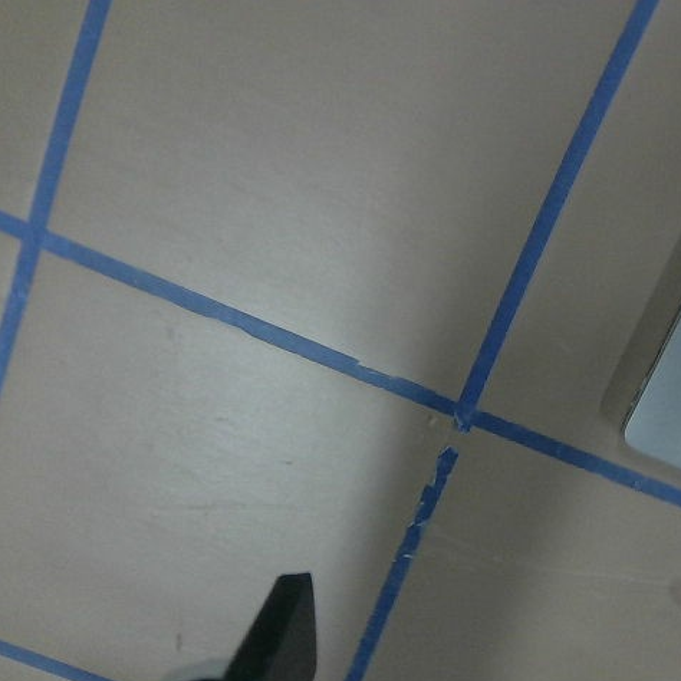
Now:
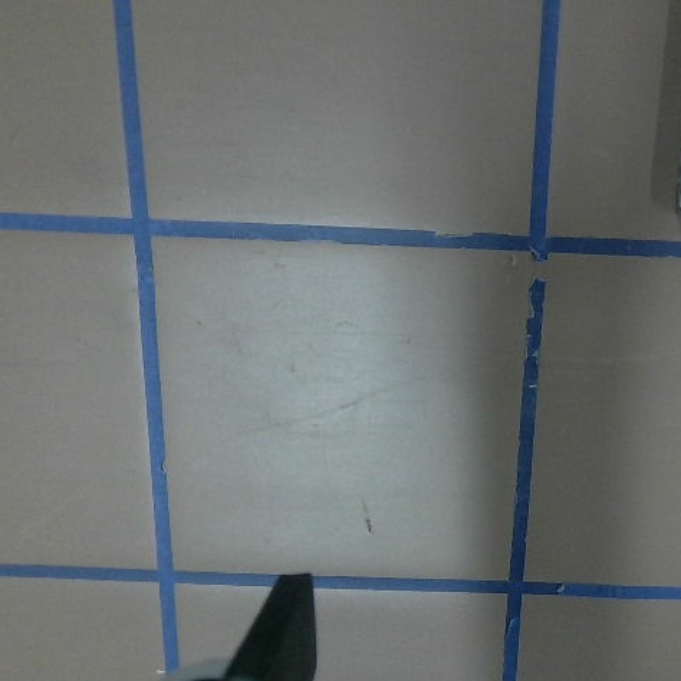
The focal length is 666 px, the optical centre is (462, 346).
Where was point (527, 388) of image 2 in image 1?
[402, 557]
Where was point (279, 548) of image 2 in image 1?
[66, 631]
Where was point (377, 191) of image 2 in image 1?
[311, 296]
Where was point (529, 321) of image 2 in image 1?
[427, 488]
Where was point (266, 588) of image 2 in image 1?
[36, 669]
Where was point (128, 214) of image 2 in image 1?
[24, 216]
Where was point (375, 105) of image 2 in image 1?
[341, 207]
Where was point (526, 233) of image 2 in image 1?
[456, 397]
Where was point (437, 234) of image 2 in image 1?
[359, 365]
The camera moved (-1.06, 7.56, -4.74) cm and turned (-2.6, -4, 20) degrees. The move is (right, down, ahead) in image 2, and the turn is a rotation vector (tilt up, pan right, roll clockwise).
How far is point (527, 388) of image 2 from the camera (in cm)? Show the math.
In image 1: (402, 557)
Lens distortion: small
With the camera's turn undone = (402, 557) rotated by (2.6, 4, -20) degrees = (518, 524)
Parallax in y = 524 − 388 = 136 px
Pixels from centre = 524 − 346 = 178 px
Depth = (focal length × move down − pixels from centre × move ahead) ÷ parallax = (666 × 7.56 − 178 × (-4.74)) ÷ 136 = (5034.96 − (-843.72)) ÷ 136 = 5878.68 ÷ 136 = 43.2 cm
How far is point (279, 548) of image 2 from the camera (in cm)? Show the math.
In image 1: (66, 631)
Lens distortion: small
With the camera's turn undone = (66, 631) rotated by (2.6, 4, -20) degrees = (241, 691)
Parallax in y = 691 − 548 = 143 px
Pixels from centre = 691 − 346 = 345 px
Depth = (focal length × move down − pixels from centre × move ahead) ÷ parallax = (666 × 7.56 − 345 × (-4.74)) ÷ 143 = (5034.96 − (-1635.3)) ÷ 143 = 6670.26 ÷ 143 = 46.6 cm
